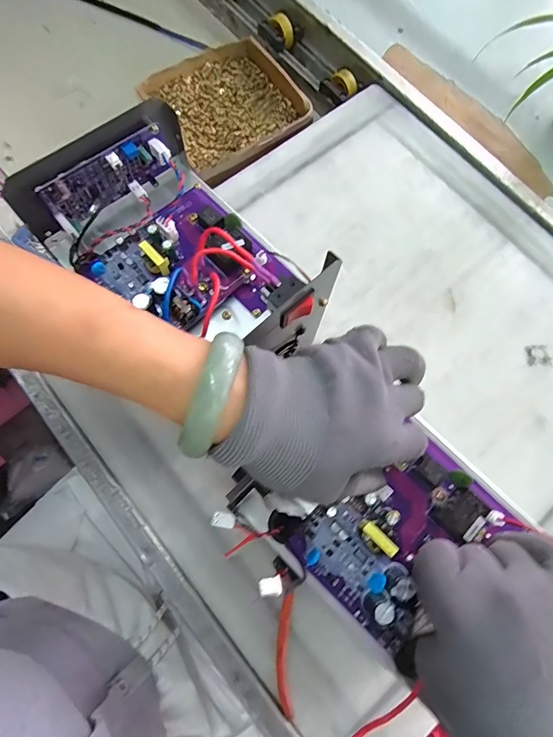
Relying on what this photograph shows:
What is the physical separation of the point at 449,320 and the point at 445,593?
1.163 ft

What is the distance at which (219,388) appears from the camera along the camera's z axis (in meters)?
0.197

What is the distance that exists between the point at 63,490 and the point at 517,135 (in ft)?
2.548

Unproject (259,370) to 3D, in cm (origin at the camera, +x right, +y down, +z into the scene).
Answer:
(-0.9, 0.1, 21.7)

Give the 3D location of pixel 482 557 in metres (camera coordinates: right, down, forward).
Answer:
(0.117, 0.107, 0.235)

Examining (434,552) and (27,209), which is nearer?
(434,552)

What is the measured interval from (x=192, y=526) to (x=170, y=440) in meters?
0.090

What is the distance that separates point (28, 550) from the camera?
0.468 meters

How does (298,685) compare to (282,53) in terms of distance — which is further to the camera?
(282,53)

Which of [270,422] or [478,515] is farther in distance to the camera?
[478,515]

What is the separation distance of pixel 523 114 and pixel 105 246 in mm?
600

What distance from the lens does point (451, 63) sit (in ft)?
2.018

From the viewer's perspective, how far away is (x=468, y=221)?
53.1 centimetres

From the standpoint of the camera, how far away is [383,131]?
0.571m

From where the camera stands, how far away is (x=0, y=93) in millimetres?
716

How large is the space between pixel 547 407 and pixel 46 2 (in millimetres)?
943

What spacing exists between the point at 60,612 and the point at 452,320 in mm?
524

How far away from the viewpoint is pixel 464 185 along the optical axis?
0.546 m

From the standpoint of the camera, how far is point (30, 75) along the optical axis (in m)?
0.703

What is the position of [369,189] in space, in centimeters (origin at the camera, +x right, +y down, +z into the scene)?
(12.4, -23.8, 54.9)

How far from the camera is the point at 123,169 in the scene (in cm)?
33.9

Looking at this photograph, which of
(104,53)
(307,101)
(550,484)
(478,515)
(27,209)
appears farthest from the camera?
(104,53)

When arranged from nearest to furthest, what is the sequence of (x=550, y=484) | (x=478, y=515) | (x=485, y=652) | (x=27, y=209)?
(x=485, y=652)
(x=478, y=515)
(x=27, y=209)
(x=550, y=484)
